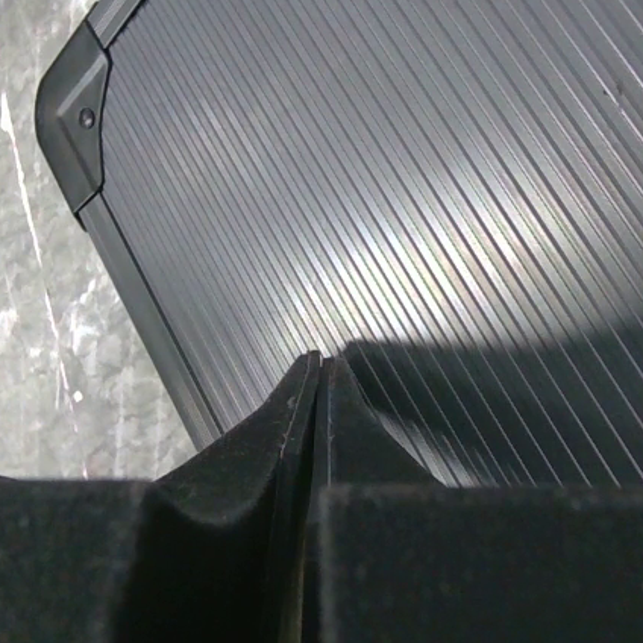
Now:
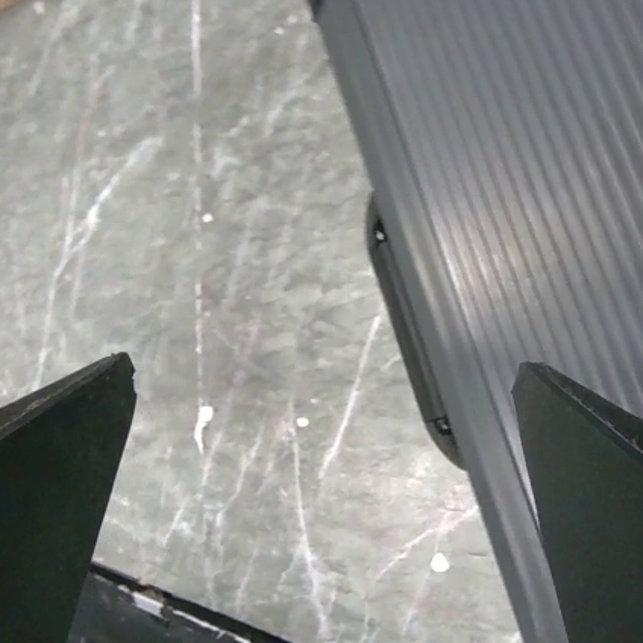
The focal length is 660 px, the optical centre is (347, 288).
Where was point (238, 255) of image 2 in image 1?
[117, 436]
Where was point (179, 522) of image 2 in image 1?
out of view
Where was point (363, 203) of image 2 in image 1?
hidden
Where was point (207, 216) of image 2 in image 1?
[76, 394]
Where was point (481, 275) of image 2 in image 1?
hidden
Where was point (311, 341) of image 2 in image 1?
hidden
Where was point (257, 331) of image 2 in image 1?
hidden
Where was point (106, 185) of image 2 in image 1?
out of view
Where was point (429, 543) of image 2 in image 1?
out of view
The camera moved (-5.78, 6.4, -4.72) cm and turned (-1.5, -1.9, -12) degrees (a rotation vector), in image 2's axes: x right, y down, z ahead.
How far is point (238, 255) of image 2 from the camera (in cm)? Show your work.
In image 1: (117, 436)
Lens distortion: small
Without the rotation = (117, 436) rotated by (1.5, 1.9, 12) degrees = (119, 369)
Shift in x = 119 - 238 = -119 px
Pixels from centre = 119 - 347 = -228 px
Depth = (focal length * move right - pixels from centre * move ahead) / shift = (660 * (-5.78) - (-228) * (-4.72)) / (-119) = (-3814.8 - 1076.16) / (-119) = -4890.96 / (-119) = 41.1 cm
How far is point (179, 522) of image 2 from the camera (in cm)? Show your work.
In image 1: out of view, so can't triangulate
Depth: about 44.3 cm
